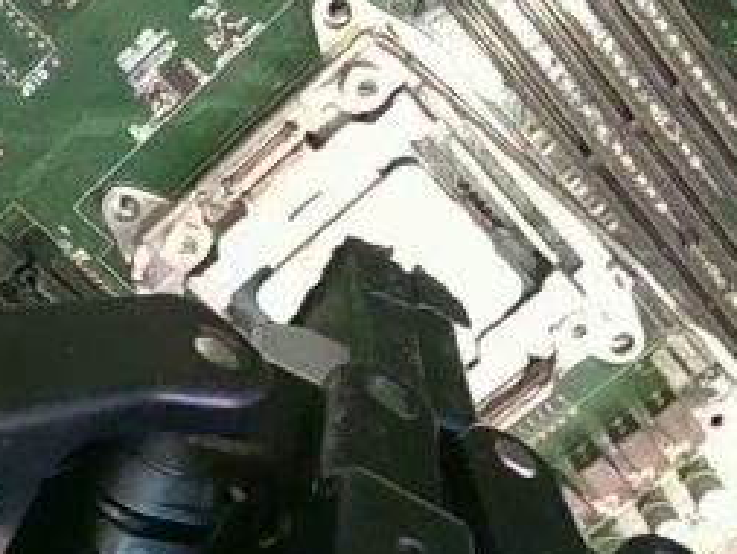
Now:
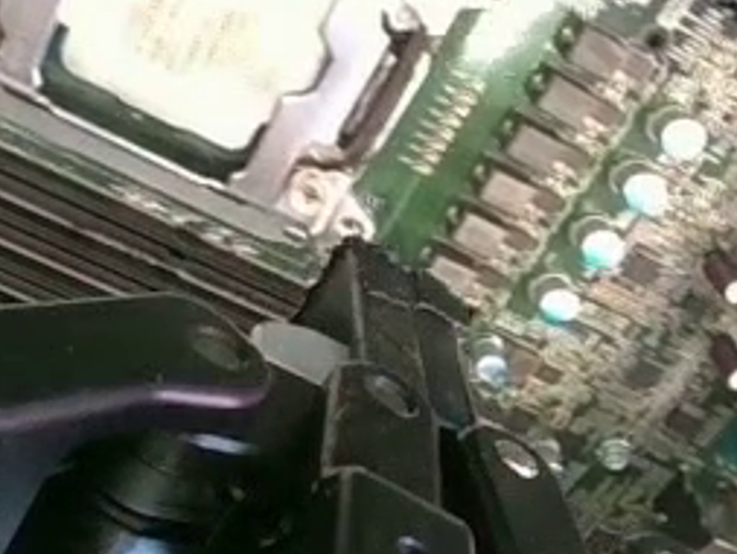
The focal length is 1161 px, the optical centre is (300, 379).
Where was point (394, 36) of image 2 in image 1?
[531, 360]
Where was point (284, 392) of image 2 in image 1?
on the gripper
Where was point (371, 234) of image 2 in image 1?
hidden
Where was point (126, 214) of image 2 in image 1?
hidden
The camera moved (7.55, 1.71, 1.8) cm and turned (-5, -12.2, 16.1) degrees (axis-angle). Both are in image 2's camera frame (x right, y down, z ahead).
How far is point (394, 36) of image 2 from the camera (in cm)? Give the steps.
In image 1: (531, 360)
Lens distortion: small
With the camera's turn undone = (531, 360) rotated by (5, 12.2, -16.1) degrees = (773, 150)
Shift in x = 773 - 394 = 379 px
Pixels from centre = 773 - 300 = 473 px
Depth = (focal length * move right - pixels from centre * move ahead) / shift = (1161 * 7.55 - 473 * 1.8) / 379 = (8765.55 - 851.4) / 379 = 7914.15 / 379 = 20.9 cm
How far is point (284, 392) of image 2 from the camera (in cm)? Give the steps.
In image 1: it moves with the camera, so can't triangulate
Depth by eye: about 11.8 cm
